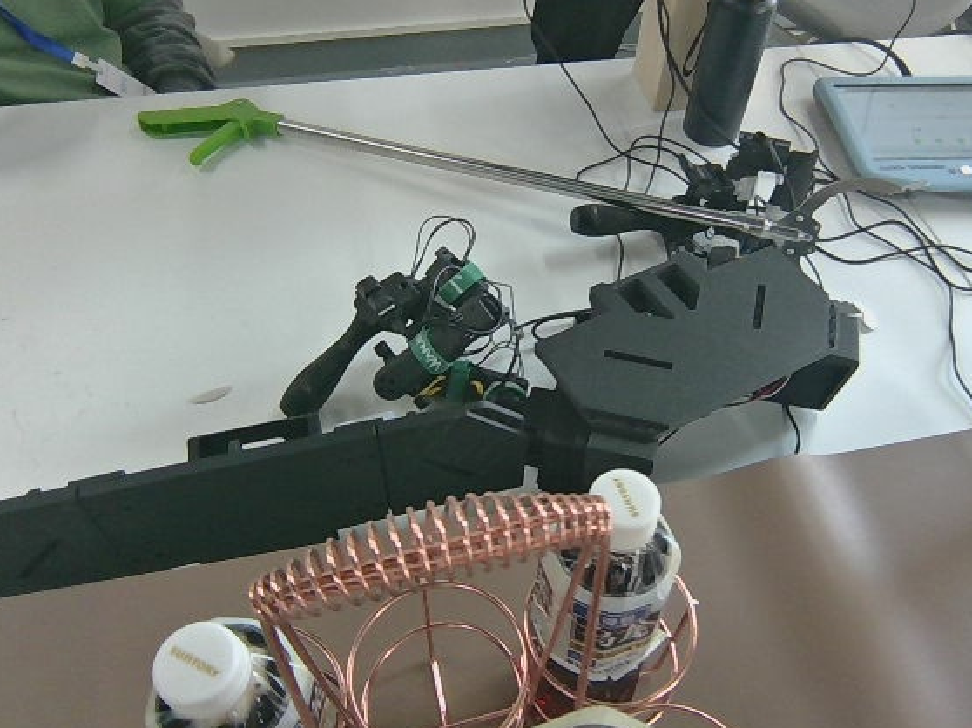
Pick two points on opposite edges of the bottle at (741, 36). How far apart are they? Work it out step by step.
True size: about 7.1 cm
Edges: (704, 28), (765, 41)
Size in the image = sqrt((765 - 704)^2 + (41 - 28)^2) = 62 px
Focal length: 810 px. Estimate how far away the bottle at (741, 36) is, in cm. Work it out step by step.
Depth = focal length * true size / size in the image = 810 * 7.1 / 62 = 92.8 cm
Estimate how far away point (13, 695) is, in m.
0.473
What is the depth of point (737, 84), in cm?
94.4
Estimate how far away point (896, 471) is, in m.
0.603
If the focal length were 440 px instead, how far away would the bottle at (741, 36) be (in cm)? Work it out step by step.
Depth = focal length * true size / size in the image = 440 * 7.1 / 62 = 50.4 cm
